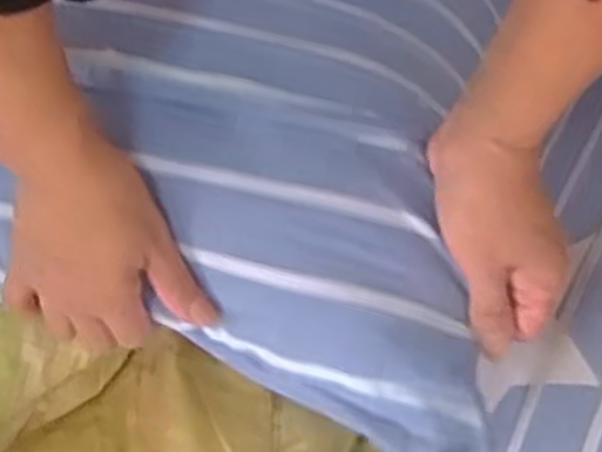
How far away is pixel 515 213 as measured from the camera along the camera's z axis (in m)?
0.45

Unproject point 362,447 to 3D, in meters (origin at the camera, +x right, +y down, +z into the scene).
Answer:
(0.042, 0.159, 0.711)

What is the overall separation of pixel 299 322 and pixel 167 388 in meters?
0.23

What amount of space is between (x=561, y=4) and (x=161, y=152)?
0.702ft

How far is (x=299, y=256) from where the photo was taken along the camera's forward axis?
49.0 cm

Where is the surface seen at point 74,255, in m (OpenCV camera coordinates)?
(-0.115, 0.014, 0.469)

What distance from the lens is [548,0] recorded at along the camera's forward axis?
42.5 cm

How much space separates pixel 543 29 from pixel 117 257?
0.23 meters

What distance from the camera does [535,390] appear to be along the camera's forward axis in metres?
0.54

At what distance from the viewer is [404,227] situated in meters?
0.48

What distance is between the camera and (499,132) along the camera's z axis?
451 mm

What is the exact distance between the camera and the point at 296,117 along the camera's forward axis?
19.57 inches

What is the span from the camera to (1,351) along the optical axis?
65.1 cm

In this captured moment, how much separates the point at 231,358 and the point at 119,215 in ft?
0.36

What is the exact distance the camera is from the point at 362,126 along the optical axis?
499 millimetres

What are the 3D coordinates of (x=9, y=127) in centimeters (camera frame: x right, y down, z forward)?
(-13.9, -4.7, 43.6)
